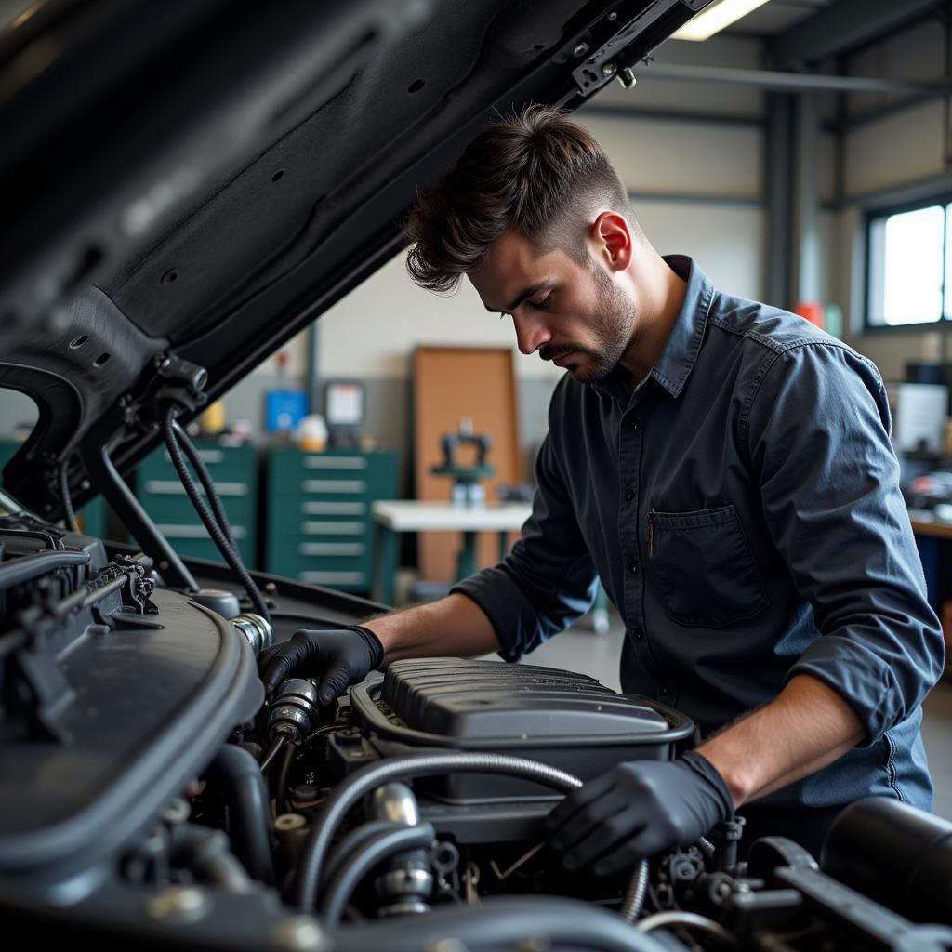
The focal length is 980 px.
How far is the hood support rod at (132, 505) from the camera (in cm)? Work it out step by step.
Opposite edges: (89, 439), (189, 592)
True size ≈ 28.2 cm
Size in the image = sqrt((189 - 89)^2 + (592 - 439)^2) = 183 px
Depth = focal length * true size / size in the image = 980 * 28.2 / 183 = 151.0 cm
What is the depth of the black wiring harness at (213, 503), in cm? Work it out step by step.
Opposite edges: (164, 414), (268, 622)
True size ≈ 33.0 cm
Size in the image = sqrt((268 - 164)^2 + (622 - 414)^2) = 233 px
Depth = focal length * true size / size in the image = 980 * 33.0 / 233 = 138.8 cm
